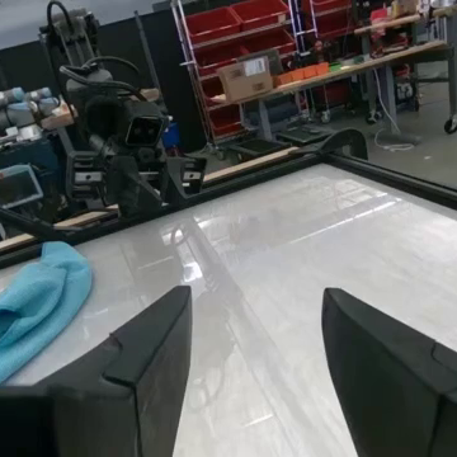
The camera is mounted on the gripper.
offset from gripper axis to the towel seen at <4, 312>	26.1 cm to the left and 19.7 cm down.
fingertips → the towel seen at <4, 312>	44.8 cm.
